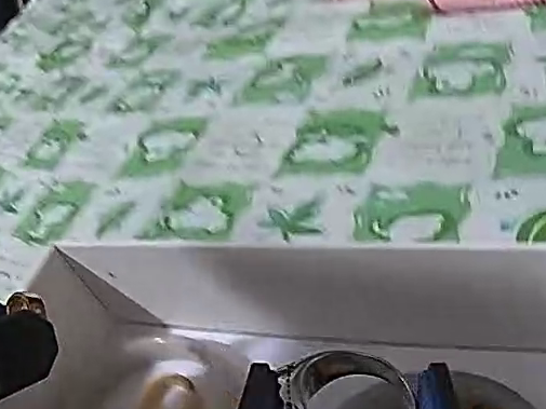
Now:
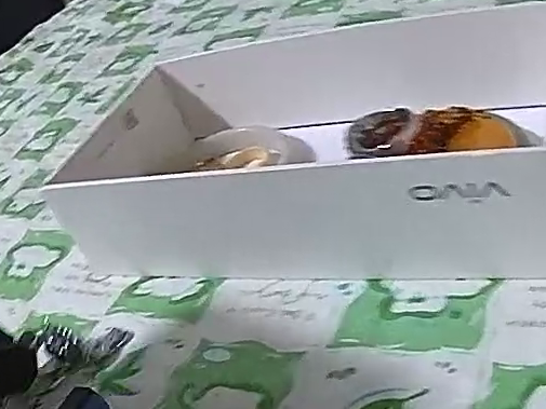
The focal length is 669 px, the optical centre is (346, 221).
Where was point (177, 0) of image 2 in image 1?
[118, 45]
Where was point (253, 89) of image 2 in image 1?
[179, 289]
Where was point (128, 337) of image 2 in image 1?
out of view
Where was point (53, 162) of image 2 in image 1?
out of view
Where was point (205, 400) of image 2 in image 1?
out of view
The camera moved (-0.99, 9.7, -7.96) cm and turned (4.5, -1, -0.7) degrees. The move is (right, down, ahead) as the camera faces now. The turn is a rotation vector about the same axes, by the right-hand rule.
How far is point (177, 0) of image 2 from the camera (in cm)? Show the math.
Match in image 1: (118, 45)
Lens distortion: too large to triangulate
Depth by eye ≈ 53.5 cm
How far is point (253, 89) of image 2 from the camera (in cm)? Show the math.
Match in image 1: (179, 289)
Lens distortion: small
With the camera's turn undone = (179, 289) rotated by (-4.5, 1, 0.7) degrees = (188, 340)
Disparity in y = 340 - 89 = 251 px
Pixels from centre = 340 - 221 = 119 px
Depth = (focal length · move down - pixels from centre · move ahead) / disparity = (669 · 9.7 - 119 · (-7.96)) / 251 = (6489.3 - (-947.24)) / 251 = 7436.54 / 251 = 29.6 cm
